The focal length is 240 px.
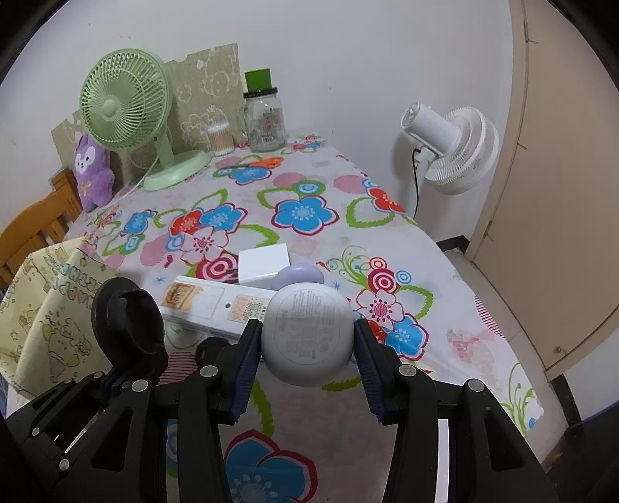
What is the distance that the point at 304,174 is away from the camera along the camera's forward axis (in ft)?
1.209

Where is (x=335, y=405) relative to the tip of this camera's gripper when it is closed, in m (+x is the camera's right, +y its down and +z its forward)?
(0.017, 0.057, 0.010)

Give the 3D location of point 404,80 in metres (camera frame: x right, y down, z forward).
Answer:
(0.291, -0.551, 0.508)

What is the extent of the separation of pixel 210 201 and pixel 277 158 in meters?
0.170

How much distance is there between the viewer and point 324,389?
5.81 inches

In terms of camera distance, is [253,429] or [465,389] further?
[253,429]

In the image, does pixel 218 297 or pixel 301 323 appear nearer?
pixel 301 323

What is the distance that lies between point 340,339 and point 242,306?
0.322 ft

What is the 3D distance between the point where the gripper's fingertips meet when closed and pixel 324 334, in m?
0.026

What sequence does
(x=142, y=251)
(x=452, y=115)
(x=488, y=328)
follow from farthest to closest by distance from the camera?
(x=452, y=115) → (x=142, y=251) → (x=488, y=328)

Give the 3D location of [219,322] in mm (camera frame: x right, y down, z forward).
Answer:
(-66, 43, 167)

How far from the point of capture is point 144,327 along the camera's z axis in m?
0.110

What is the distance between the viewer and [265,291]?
0.186 metres

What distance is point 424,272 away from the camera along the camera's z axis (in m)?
0.211

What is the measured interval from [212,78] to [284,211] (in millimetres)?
450

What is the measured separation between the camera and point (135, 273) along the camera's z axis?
242mm

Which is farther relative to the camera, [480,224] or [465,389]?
[480,224]

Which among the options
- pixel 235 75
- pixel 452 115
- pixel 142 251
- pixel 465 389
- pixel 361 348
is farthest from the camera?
pixel 452 115

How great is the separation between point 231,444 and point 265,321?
0.325 ft

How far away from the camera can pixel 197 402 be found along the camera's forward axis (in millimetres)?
59

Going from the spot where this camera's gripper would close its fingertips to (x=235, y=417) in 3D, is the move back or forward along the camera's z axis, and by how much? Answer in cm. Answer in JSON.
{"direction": "back", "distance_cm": 6.4}

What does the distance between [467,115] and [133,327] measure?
30.63 inches

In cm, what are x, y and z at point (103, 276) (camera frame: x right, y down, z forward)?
(-18.5, 1.0, 15.7)

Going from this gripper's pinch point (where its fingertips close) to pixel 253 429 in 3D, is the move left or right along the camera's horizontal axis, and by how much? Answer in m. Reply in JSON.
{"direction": "left", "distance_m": 0.037}

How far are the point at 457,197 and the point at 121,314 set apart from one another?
1.198 metres

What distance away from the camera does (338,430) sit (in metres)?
0.126

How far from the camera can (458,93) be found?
1.778 feet
